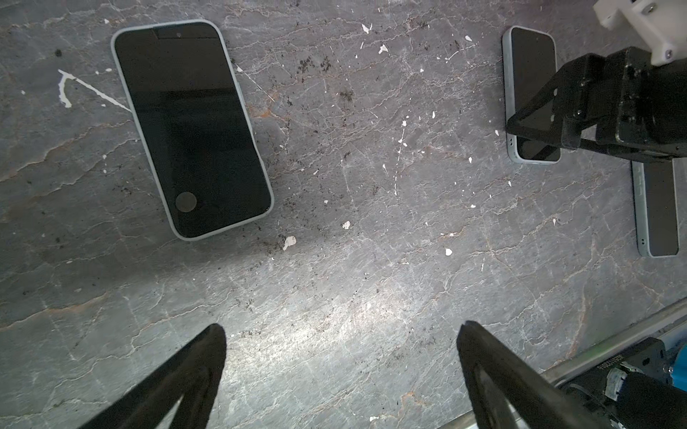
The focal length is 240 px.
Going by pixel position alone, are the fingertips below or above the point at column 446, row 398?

above

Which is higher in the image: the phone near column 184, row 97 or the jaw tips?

the phone near column 184, row 97

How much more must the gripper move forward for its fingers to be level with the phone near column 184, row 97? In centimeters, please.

13.2

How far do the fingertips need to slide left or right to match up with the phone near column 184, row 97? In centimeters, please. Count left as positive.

+11.5

